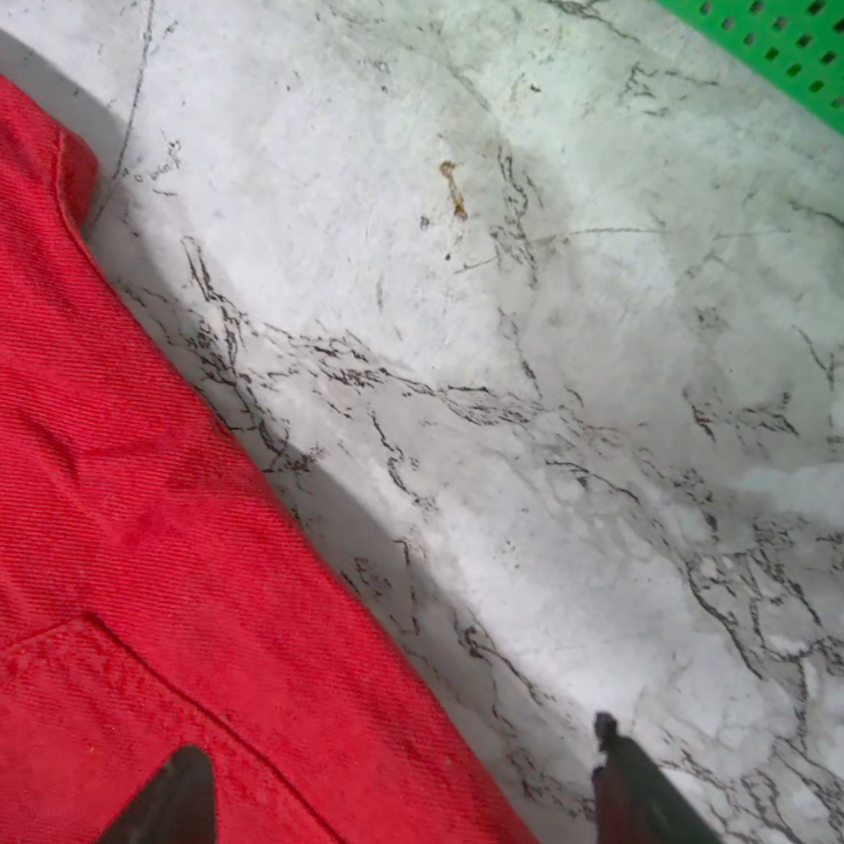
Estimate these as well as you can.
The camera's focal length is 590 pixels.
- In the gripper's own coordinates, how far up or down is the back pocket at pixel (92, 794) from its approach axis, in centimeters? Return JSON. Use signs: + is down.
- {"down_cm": 7.7}
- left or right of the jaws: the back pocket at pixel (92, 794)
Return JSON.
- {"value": "left"}
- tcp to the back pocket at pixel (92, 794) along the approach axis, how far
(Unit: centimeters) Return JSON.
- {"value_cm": 5.1}
